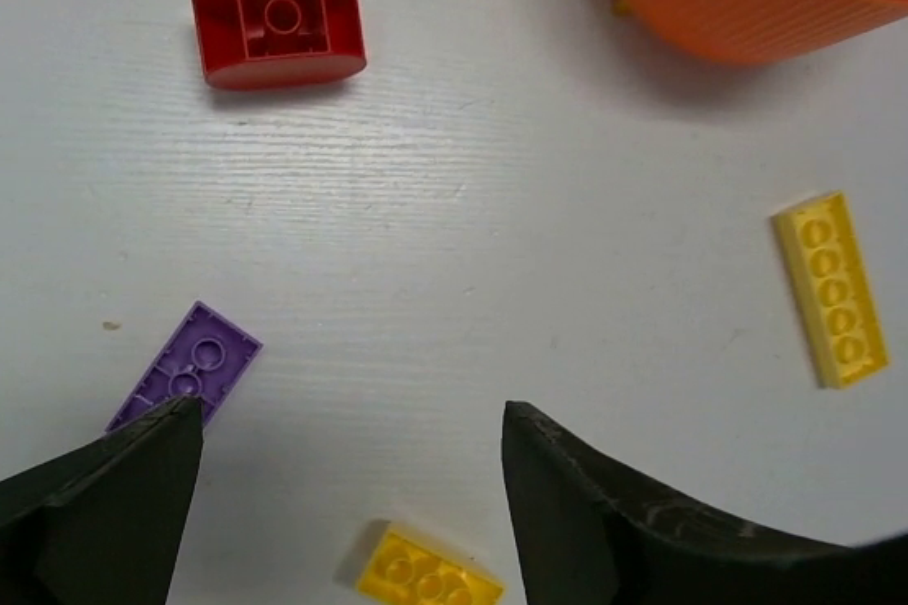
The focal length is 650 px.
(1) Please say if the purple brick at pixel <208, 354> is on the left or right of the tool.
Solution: Left.
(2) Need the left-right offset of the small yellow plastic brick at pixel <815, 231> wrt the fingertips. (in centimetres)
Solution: 22.5 centimetres to the right.
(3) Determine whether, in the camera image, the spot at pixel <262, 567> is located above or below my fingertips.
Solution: Below.
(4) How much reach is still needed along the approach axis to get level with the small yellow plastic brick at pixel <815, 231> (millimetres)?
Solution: 163 millimetres.
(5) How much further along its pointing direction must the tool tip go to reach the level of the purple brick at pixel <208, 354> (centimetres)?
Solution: 8.3 centimetres.
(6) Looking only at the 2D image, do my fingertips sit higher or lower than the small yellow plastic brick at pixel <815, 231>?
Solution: Lower.
